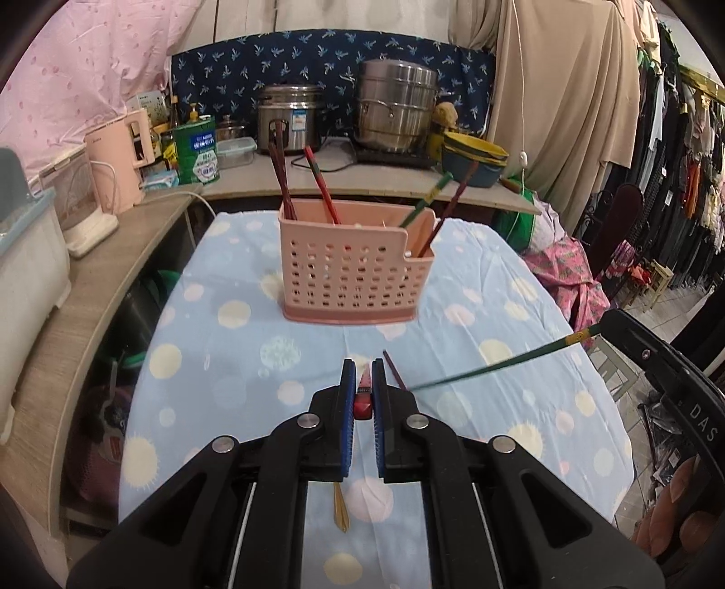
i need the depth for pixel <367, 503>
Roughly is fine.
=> ~21 cm
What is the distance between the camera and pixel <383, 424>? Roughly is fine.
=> ~8 cm
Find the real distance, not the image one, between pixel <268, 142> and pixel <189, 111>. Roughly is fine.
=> ~40 cm
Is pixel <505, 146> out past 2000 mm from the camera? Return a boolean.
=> False
